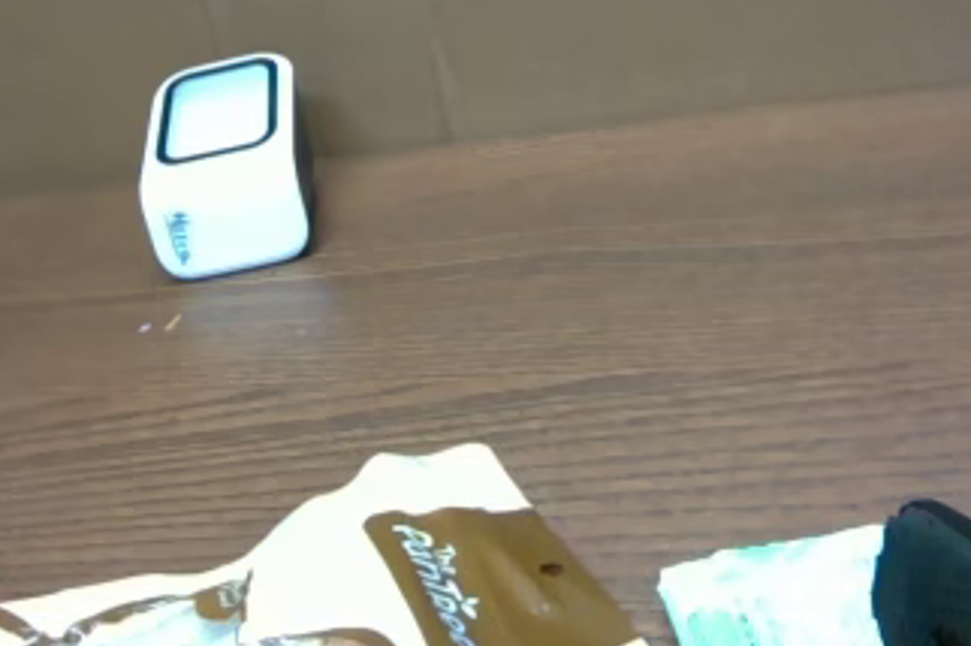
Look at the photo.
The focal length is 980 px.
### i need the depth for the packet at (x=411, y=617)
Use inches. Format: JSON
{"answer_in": 11.0}

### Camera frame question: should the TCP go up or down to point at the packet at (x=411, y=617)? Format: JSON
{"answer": "down"}

